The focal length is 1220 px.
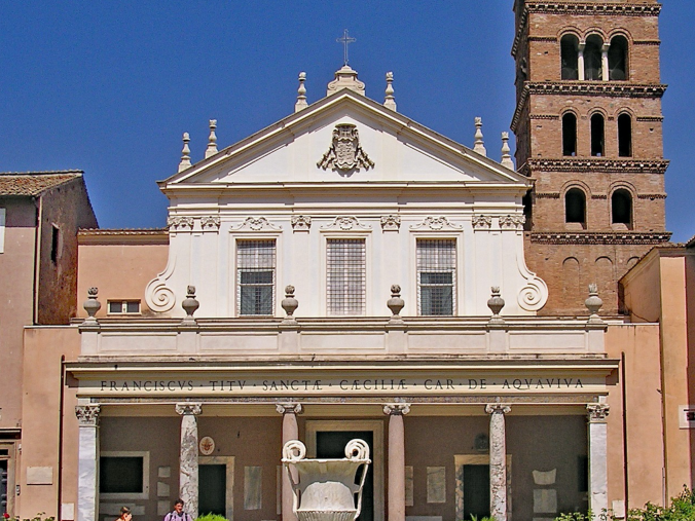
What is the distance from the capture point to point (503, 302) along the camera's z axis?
3042 centimetres

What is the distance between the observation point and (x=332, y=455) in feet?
107

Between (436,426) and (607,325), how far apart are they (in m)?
5.43

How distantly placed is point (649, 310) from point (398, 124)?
865 centimetres

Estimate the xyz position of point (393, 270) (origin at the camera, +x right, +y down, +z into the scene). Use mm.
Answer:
(1278, 287, 34136)

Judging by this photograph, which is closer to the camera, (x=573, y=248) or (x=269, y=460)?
(x=269, y=460)

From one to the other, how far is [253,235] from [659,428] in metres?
12.2

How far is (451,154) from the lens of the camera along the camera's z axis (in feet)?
114

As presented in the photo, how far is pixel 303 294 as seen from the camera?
33898 millimetres

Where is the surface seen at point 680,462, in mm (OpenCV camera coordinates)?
(8440, 5140, 31065)

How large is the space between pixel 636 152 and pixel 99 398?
887 inches

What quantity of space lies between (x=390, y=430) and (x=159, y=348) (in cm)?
610

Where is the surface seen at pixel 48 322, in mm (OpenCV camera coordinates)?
(-8450, 1745, 34499)

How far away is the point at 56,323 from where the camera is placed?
35343 mm

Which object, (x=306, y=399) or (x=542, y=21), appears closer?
(x=306, y=399)

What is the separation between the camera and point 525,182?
34539 millimetres

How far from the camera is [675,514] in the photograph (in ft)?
95.6

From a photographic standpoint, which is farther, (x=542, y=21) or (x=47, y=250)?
(x=542, y=21)

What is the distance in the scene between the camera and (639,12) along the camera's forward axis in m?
44.9

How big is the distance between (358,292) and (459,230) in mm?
3373

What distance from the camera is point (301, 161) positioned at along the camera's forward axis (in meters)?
34.7
